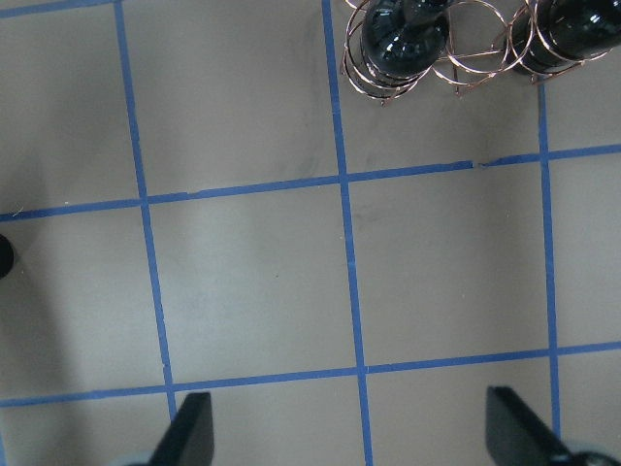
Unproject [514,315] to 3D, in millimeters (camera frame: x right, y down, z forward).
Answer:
(244, 104, 550)

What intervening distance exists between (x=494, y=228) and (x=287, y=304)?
10.53 inches

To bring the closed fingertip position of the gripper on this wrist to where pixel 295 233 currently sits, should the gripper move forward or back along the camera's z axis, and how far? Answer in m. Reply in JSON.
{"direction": "forward", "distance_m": 0.387}

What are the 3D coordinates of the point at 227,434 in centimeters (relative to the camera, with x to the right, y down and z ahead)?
(-11.4, 26.3, 57.7)

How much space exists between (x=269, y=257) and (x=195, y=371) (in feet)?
0.574

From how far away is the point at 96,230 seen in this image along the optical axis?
55.2 cm

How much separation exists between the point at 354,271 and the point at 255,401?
210mm

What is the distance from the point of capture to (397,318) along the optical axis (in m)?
0.555

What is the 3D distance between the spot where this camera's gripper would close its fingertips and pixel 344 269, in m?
0.391

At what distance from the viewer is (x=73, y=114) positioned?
0.537m

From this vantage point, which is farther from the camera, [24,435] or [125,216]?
[24,435]

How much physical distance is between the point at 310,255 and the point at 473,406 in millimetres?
280

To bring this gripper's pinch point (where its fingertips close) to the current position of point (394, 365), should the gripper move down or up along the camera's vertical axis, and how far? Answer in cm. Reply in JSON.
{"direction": "down", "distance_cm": 10.9}

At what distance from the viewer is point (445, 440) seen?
570 millimetres

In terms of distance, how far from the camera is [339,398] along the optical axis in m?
0.568

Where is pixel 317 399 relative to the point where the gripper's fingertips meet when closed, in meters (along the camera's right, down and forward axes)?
(-0.009, 0.155, 0.409)

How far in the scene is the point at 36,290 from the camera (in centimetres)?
56.3

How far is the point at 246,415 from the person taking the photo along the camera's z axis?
574 millimetres

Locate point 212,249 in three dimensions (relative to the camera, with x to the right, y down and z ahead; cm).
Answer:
(-12.8, 2.4, 55.1)

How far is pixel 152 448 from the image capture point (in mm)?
582

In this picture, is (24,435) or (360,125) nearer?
(360,125)

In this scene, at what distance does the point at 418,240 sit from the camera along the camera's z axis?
54.3 centimetres

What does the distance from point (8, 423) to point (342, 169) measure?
1.794 feet
